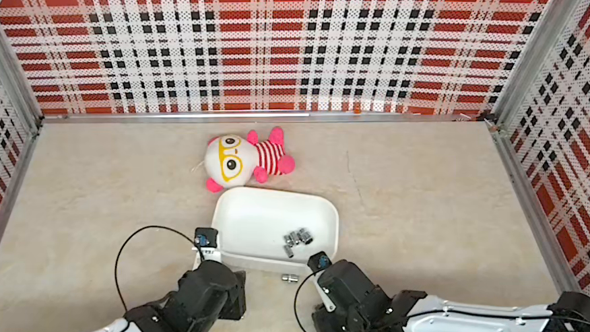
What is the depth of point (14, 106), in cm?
119.2
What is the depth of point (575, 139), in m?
1.007
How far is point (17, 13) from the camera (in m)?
1.053
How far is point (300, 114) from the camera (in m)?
1.304
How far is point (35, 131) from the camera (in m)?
1.244
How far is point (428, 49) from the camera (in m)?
1.142
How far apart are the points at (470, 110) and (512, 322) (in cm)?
85.6
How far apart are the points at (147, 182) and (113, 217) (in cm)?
10.9
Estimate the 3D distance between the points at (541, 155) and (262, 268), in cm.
70.6
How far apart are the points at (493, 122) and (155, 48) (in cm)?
86.2
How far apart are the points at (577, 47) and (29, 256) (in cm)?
118.7
